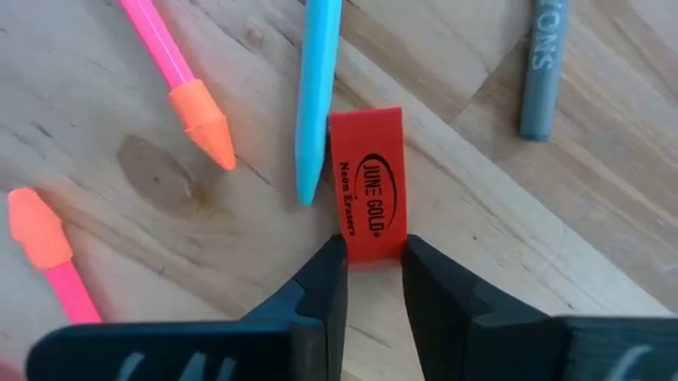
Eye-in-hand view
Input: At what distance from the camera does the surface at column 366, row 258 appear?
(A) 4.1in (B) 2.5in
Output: A
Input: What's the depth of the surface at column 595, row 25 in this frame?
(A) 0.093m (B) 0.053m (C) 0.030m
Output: A
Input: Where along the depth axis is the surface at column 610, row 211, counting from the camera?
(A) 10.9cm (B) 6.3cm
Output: A
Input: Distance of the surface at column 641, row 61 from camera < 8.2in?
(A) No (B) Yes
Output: B
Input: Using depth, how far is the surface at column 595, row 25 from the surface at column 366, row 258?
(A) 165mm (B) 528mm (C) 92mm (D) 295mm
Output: C
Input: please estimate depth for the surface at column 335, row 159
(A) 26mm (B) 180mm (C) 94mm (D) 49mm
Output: C
